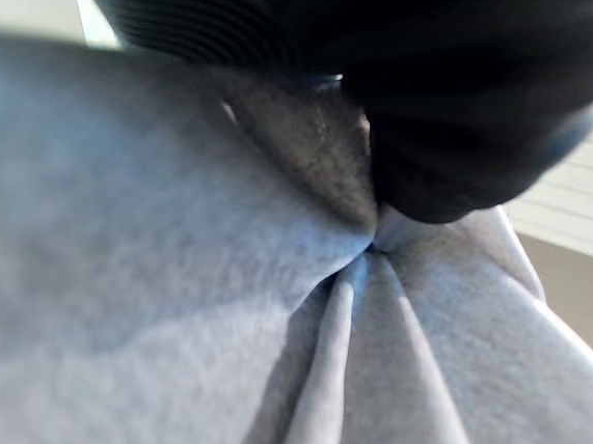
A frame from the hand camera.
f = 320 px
**Question:** Compute the depth of point column 162, row 153 in camera coordinates. Round it.
**Answer:** 6cm.

**Question:** How far is it from point column 184, row 32 over to point column 226, row 188?
A. 5cm B. 3cm
**Answer:** B

**Question:** Estimate the camera's range to point column 339, row 72.
A. 9cm B. 6cm C. 4cm
**Answer:** B

**Question:** If I'm looking through this camera, how far away is point column 184, row 32?
A. 7cm B. 3cm
**Answer:** A

**Question:** What depth does the camera see point column 226, row 260 at?
A. 13cm B. 7cm
**Answer:** B

**Question:** Please compute the straight-line distance between point column 339, row 72 and point column 193, row 190.
A. 2cm B. 4cm
**Answer:** B

**Question:** How far off is point column 162, row 153 from point column 436, row 413?
A. 13cm B. 8cm
**Answer:** B

